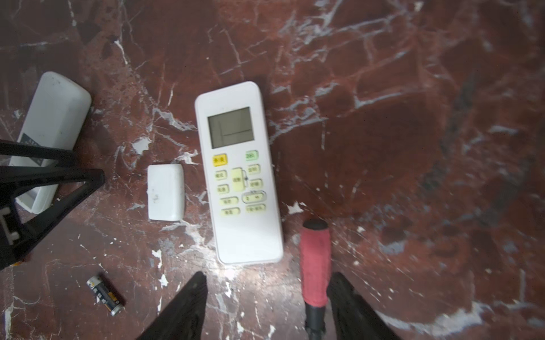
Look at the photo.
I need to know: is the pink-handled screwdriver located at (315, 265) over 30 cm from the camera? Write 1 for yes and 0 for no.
0

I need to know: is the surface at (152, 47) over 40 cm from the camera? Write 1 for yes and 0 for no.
0

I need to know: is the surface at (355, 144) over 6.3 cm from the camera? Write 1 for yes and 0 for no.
1

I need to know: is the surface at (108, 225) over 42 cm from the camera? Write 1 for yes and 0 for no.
0

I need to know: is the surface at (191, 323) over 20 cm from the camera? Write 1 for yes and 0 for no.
0

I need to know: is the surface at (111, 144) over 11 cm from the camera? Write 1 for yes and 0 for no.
1

